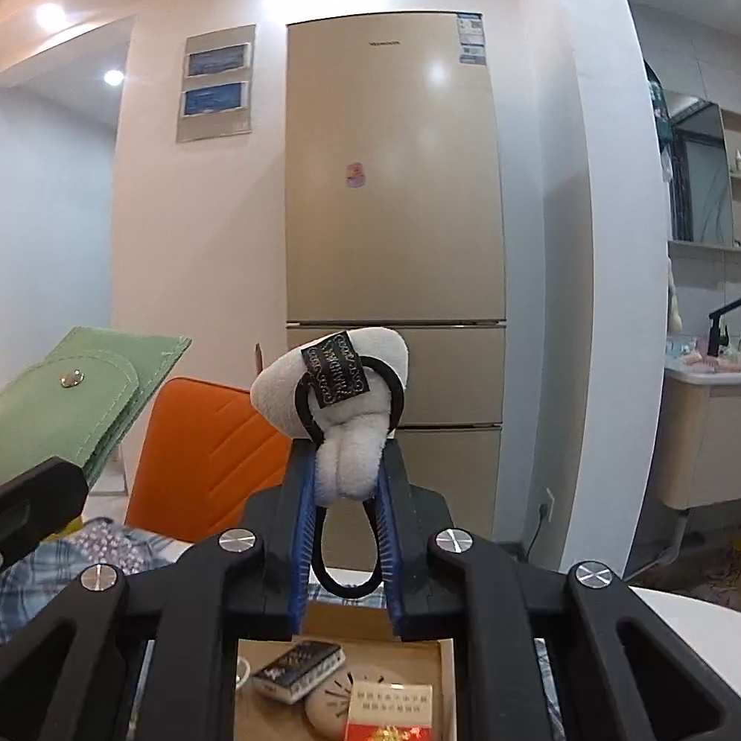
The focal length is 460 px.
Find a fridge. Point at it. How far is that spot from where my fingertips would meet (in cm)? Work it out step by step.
Where the fingertips would meet: pixel (347, 459), depth ≈ 12.9 cm
Fridge: pixel (392, 138), depth ≈ 101.6 cm
Ahead = object depth - fingertip depth = 101.6 - 12.9 = 88.7 cm
Right of the fingertips ≈ 11.3 cm
Down from the fingertips ≈ -49.8 cm
Total distance = sqrt(ahead^2 + right^2 + down^2) = sqrt(88.7^2 + 11.3^2 + (-49.8)^2) = 102.3 cm
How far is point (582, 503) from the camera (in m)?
1.09
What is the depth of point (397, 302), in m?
1.05
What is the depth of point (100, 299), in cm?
315.3
